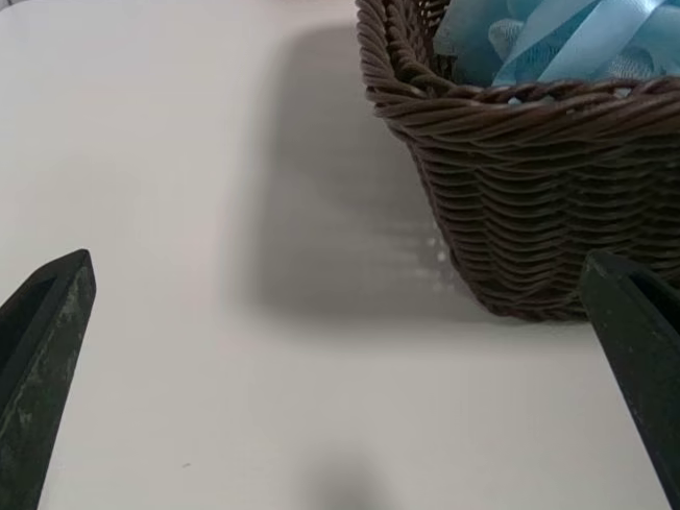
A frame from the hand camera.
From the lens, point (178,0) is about 514 mm away.
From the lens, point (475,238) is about 239 mm away.
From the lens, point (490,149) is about 195 mm away.
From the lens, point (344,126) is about 375 mm away.
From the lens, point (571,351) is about 260 mm away.
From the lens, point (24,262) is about 309 mm away.
